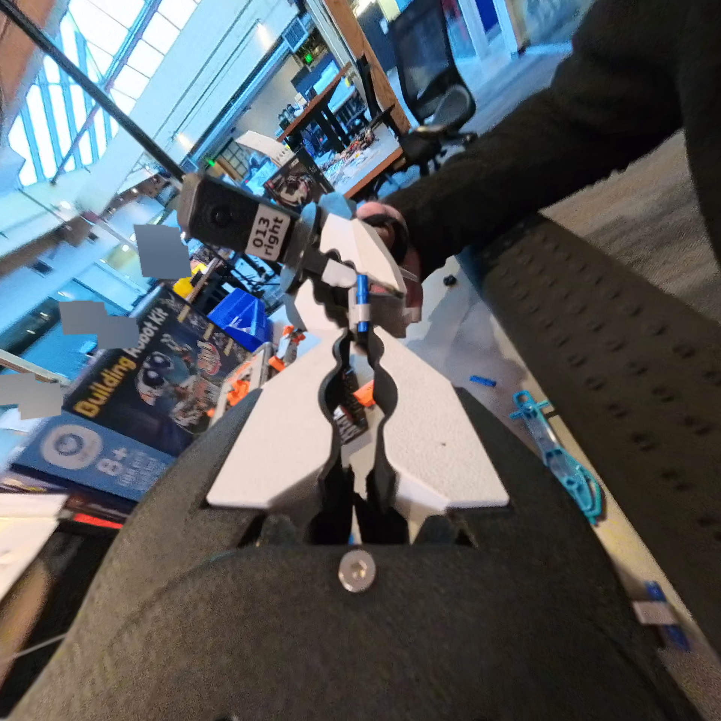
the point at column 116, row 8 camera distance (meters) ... 4.394
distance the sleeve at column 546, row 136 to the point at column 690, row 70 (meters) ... 0.106
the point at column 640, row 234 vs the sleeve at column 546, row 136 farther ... point at column 640, row 234
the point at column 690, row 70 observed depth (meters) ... 0.192
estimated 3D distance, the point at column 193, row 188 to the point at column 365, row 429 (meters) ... 0.260
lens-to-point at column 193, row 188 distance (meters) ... 0.201
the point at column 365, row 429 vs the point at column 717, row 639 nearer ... point at column 717, row 639
